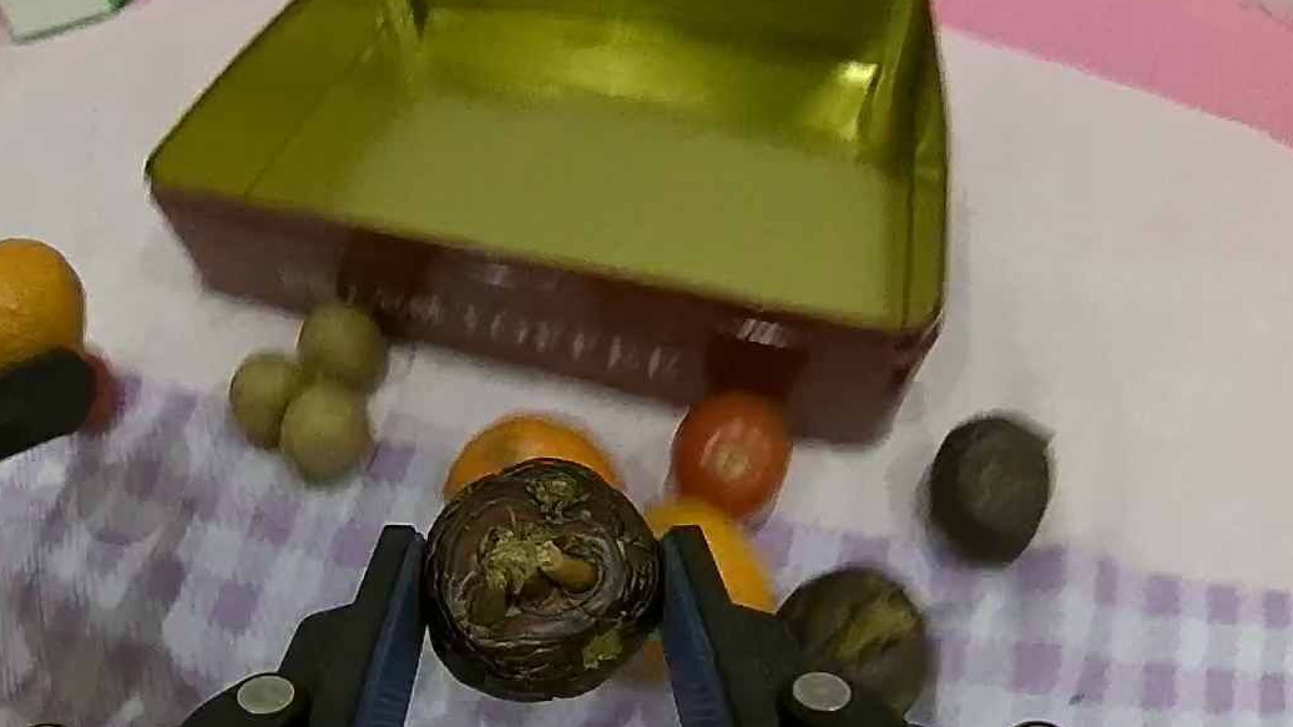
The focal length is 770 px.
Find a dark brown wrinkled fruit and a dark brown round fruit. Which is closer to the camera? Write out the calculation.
Dark brown wrinkled fruit: at (540, 581), depth ~ 10.6 cm
Dark brown round fruit: at (858, 626), depth ~ 14.4 cm
Compare the depths: 10.6 < 14.4
Answer: dark brown wrinkled fruit
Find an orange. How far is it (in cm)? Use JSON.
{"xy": [14, 299], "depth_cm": 13.8}
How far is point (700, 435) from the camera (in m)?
0.17
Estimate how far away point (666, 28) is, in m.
0.30
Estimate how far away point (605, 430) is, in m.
0.21
